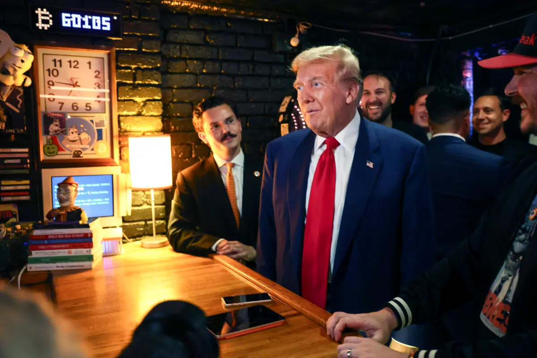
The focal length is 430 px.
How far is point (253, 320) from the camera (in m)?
1.375
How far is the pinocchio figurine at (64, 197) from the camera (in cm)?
243.4
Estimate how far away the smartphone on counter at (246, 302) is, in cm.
158.3
